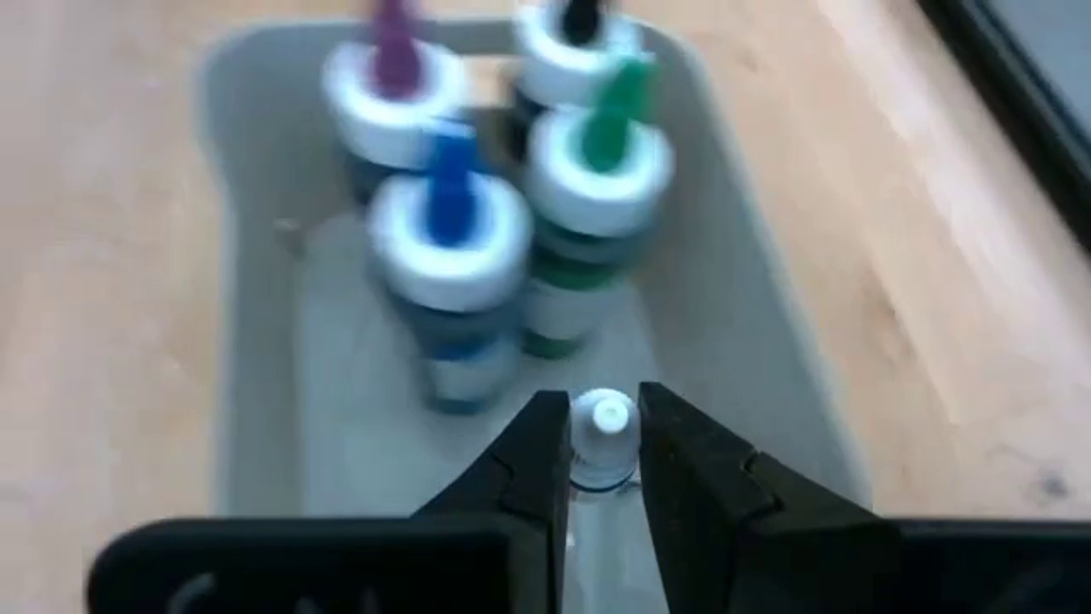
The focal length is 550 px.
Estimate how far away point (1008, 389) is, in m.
0.22
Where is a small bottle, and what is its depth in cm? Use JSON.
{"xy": [600, 171], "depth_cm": 11.5}
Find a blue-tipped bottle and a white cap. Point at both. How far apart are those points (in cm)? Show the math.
Blue-tipped bottle: pixel (449, 222), depth: about 10.4 cm
White cap: pixel (604, 410), depth: about 9.7 cm
Offset across the image: about 4.5 cm
Depth offset = 10.4 - 9.7 = 0.7 cm
Total distance = sqrt(offset across the image^2 + depth offset^2) = sqrt(4.5^2 + 0.7^2) = 4.6 cm
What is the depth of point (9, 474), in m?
0.17
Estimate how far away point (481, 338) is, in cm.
13.3
